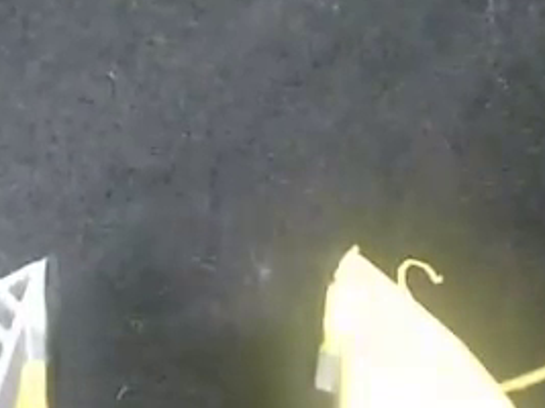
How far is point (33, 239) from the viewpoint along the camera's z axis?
0.138 metres

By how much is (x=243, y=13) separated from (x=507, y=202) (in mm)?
52

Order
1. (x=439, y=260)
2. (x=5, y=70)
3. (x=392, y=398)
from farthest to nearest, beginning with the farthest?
(x=439, y=260) → (x=5, y=70) → (x=392, y=398)

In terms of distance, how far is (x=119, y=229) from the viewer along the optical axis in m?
0.141

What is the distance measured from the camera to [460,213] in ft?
0.501

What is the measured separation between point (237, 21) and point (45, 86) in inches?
1.21

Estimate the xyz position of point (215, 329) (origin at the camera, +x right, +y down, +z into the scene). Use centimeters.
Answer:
(-0.9, 2.0, 14.7)

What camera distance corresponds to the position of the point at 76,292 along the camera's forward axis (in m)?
0.141

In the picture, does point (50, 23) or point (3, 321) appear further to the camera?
point (50, 23)

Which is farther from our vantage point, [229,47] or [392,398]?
[229,47]

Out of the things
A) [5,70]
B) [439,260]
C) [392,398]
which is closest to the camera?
[392,398]

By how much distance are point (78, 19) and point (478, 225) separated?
0.071m

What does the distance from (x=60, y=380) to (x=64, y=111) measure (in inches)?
1.65

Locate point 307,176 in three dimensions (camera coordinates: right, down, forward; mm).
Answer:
(5, -4, 146)

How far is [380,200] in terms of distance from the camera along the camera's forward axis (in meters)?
0.150

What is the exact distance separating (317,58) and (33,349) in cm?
6.4

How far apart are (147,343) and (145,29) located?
49 millimetres

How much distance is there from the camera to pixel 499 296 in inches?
6.16

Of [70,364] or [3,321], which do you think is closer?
[3,321]

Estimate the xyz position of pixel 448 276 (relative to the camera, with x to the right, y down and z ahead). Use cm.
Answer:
(2.8, 1.1, 15.4)

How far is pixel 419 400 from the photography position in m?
0.101

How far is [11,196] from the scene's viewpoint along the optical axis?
13.6 cm

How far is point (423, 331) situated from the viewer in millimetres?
115
